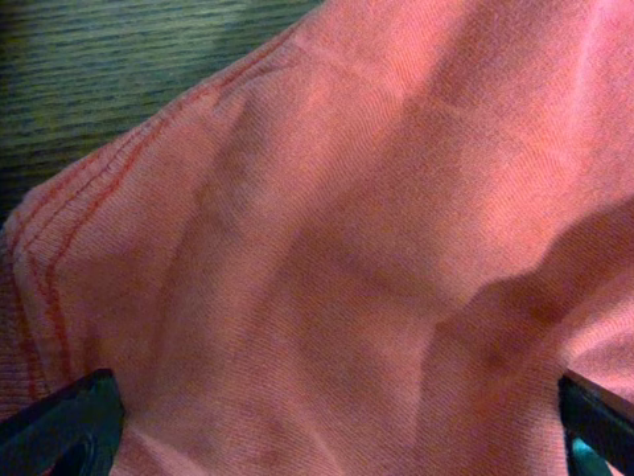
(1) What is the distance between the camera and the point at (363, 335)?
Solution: 99mm
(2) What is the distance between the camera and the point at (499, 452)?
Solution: 92mm
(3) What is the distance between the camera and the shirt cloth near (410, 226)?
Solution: 97mm
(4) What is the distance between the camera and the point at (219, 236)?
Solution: 100mm
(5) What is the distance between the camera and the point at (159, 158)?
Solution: 101mm
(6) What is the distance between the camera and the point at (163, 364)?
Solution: 100mm
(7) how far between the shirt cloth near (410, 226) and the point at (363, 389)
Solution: 38mm
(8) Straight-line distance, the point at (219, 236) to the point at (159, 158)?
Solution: 23mm
